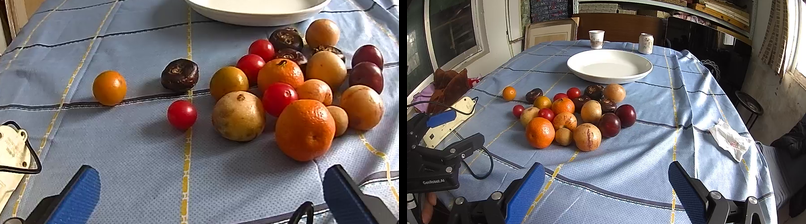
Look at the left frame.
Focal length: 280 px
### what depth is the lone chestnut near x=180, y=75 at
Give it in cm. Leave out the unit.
28.6

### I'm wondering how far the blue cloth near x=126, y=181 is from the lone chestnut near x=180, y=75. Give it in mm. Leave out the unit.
127

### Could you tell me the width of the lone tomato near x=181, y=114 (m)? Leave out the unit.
0.027

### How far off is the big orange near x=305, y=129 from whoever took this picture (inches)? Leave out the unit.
7.3

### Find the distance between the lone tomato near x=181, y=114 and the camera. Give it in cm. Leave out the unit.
24.0

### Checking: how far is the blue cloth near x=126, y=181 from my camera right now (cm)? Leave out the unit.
20.4

